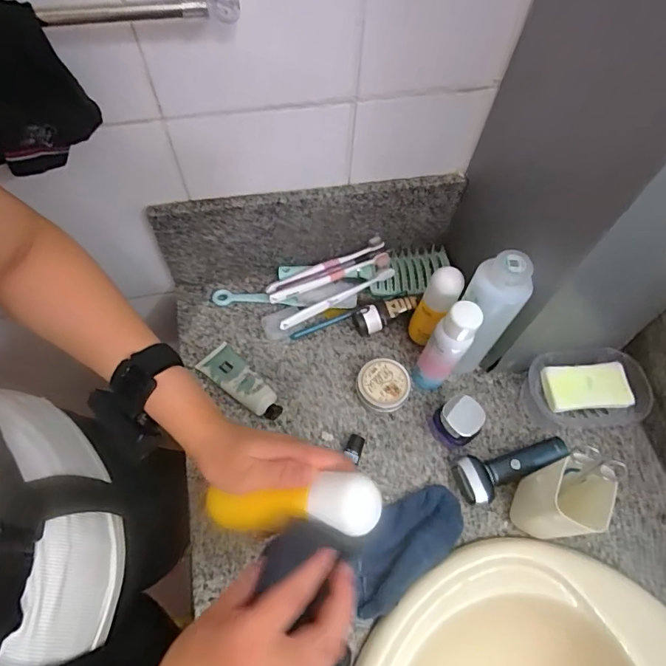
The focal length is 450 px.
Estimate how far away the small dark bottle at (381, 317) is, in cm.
63.9
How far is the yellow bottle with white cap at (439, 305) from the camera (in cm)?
59.0
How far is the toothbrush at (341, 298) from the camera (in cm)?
64.7
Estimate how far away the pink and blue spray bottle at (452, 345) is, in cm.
55.5
